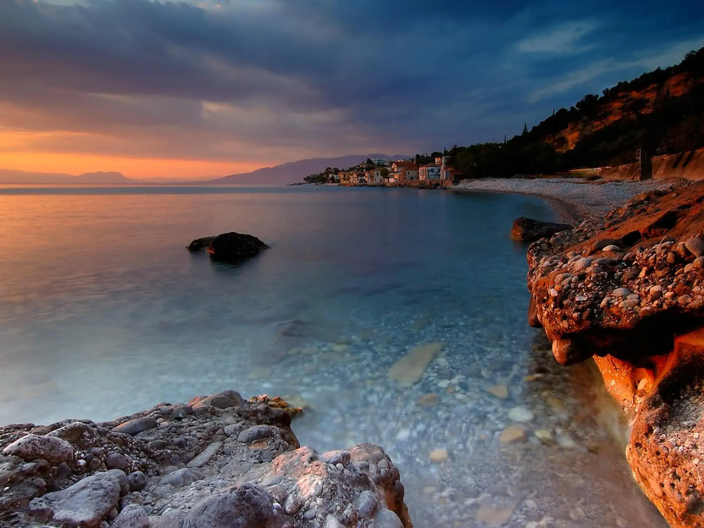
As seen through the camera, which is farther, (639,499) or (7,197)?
(7,197)

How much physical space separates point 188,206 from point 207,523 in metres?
49.2

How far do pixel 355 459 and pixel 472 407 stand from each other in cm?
225

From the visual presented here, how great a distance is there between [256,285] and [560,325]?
27.5 feet

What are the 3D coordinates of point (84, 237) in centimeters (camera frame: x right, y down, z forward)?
(-1344, -134, 2021)

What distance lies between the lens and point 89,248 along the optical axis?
17025 millimetres

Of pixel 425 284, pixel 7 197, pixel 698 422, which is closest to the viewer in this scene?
pixel 698 422

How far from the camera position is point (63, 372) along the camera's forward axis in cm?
571

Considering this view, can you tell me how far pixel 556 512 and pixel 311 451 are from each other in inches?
77.3

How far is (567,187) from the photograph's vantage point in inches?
1620

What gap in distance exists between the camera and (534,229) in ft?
52.4

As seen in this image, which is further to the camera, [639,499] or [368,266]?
[368,266]

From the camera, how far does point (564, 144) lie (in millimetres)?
73904

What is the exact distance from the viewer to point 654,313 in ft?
10.1

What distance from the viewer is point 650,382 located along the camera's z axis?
11.2 ft

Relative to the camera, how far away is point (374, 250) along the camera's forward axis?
54.1ft

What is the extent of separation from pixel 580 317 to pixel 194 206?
47853mm

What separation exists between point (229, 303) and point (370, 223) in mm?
18751

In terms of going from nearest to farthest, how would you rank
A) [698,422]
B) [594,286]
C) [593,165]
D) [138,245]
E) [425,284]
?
[698,422] → [594,286] → [425,284] → [138,245] → [593,165]

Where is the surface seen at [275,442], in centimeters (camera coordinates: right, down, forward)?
(-54, 128, 284)

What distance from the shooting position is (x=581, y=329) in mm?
3561

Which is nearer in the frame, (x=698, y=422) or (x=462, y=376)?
(x=698, y=422)

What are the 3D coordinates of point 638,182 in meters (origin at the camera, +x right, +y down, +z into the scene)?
(24.68, -6.97, 33.06)
